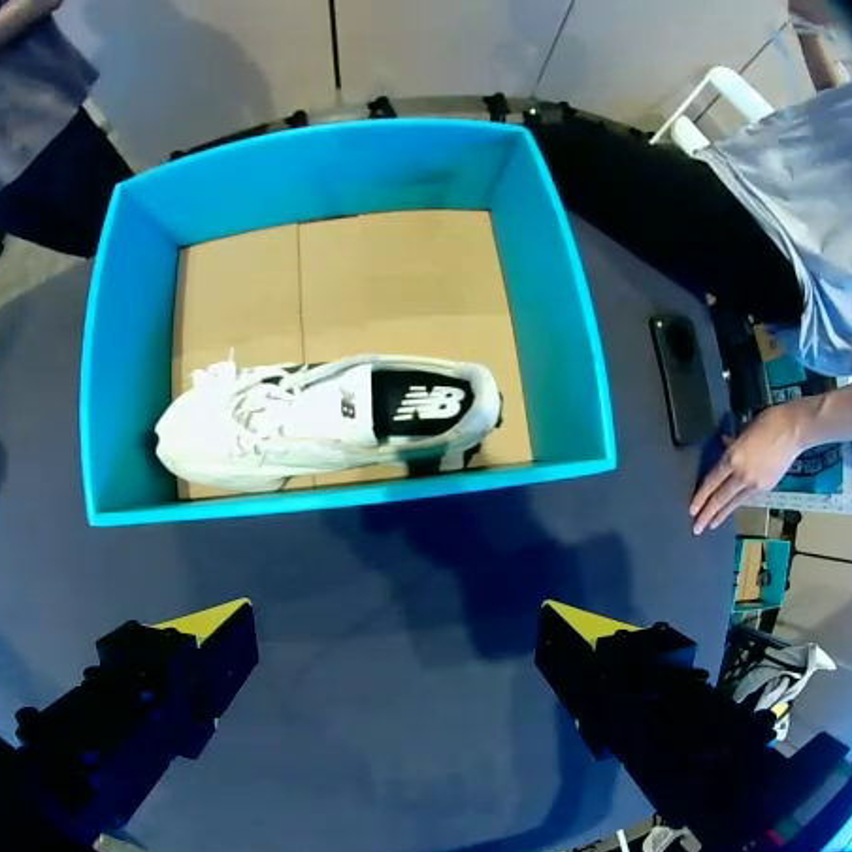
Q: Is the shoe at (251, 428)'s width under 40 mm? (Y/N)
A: N
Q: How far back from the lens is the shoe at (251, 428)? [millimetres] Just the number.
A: 274
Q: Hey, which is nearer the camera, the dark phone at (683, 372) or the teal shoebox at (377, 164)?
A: teal shoebox
